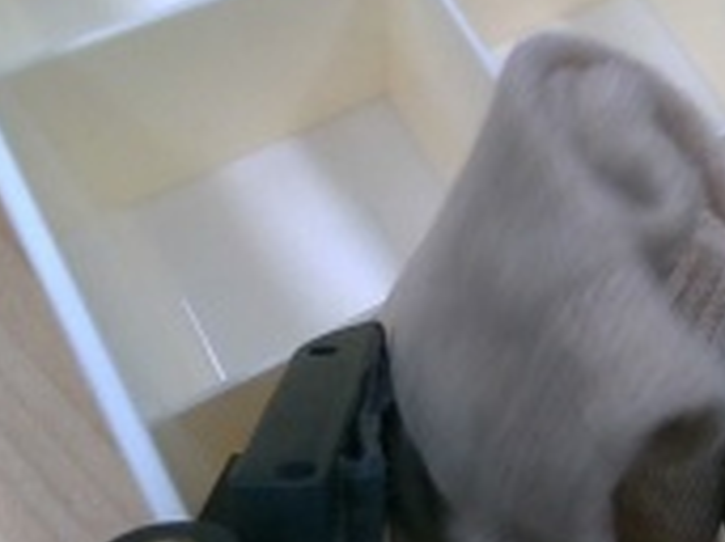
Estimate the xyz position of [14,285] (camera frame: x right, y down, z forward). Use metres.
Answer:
(-0.064, 0.003, 0.182)

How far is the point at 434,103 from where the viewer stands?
17.5 centimetres

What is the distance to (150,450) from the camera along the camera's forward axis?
0.081 metres

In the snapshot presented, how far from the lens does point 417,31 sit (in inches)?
6.58

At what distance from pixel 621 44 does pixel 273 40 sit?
0.264 feet

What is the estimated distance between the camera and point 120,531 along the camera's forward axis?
0.164m

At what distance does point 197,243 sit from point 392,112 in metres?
0.048

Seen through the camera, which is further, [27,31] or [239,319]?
[27,31]

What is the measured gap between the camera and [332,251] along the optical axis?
0.182 m

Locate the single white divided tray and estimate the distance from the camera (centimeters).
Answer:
(248,230), 18.4 centimeters

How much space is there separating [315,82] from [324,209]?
2.4 centimetres

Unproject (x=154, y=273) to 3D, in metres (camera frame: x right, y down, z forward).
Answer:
(-0.038, 0.001, 0.181)

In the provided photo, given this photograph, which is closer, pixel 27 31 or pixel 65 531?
pixel 65 531

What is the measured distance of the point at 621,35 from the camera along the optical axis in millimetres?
201

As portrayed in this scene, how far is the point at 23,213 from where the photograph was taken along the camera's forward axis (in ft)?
0.334

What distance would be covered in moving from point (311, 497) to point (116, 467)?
108 mm

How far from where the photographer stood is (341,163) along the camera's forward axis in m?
0.190
